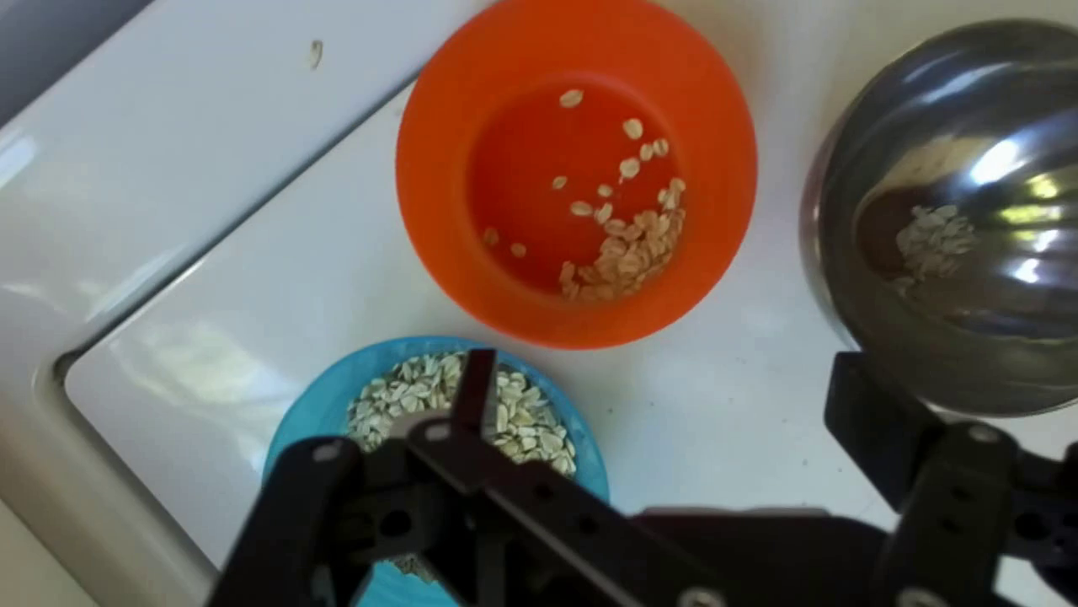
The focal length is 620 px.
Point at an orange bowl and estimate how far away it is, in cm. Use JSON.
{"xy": [492, 140], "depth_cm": 24.4}
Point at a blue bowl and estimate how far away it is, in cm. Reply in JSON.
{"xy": [316, 414], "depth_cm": 22.1}
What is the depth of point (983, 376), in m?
0.192
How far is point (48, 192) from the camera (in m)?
0.250
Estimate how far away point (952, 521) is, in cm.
8.5
